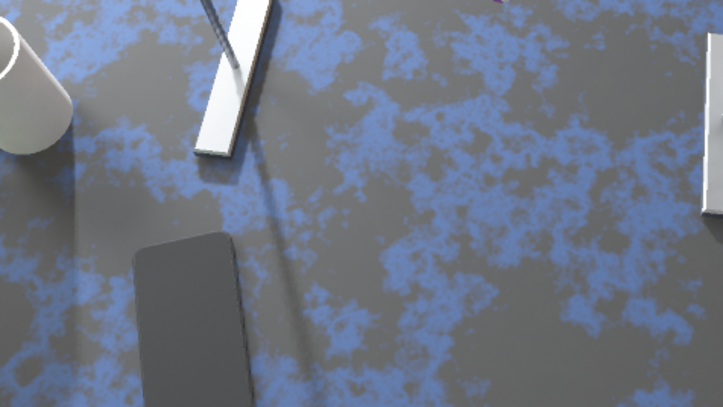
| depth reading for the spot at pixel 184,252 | 70.5 cm |
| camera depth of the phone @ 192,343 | 67.6 cm |
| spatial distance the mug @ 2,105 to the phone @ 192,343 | 22.3 cm |
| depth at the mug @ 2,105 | 69.9 cm |
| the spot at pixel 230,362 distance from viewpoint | 66.8 cm |
